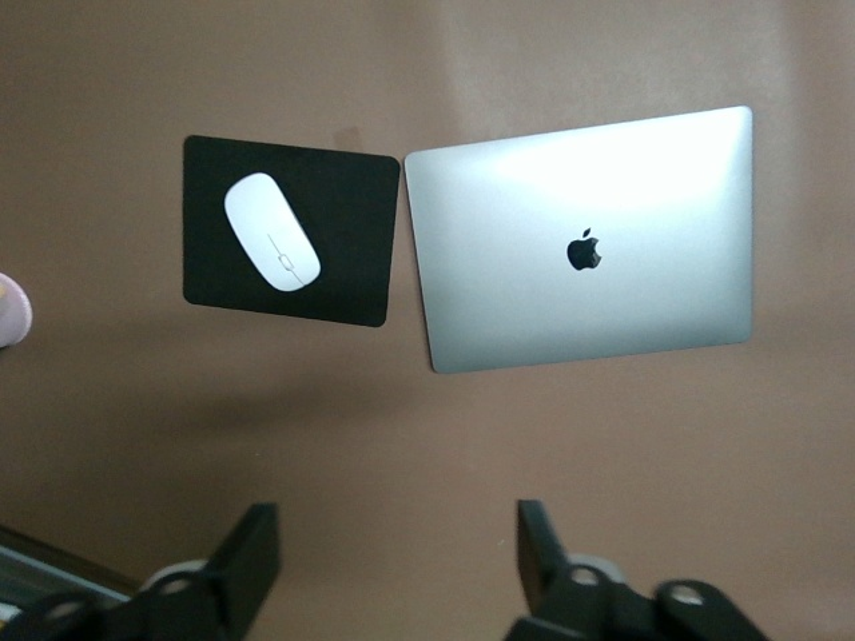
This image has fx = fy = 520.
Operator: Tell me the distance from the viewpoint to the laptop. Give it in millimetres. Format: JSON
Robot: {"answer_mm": 474}
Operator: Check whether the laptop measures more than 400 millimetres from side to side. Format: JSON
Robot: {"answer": false}
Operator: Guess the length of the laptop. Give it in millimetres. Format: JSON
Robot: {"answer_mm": 304}
